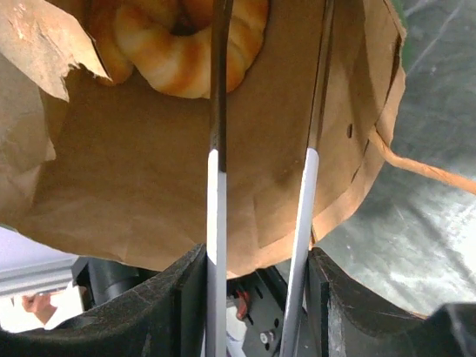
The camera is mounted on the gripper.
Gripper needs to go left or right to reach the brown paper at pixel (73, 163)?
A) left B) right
A
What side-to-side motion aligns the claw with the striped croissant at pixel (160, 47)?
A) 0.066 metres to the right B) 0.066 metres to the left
B
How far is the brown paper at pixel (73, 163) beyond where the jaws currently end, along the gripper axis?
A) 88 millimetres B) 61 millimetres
A
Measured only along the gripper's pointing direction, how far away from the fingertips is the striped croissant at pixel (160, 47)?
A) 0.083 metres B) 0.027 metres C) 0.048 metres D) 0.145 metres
D
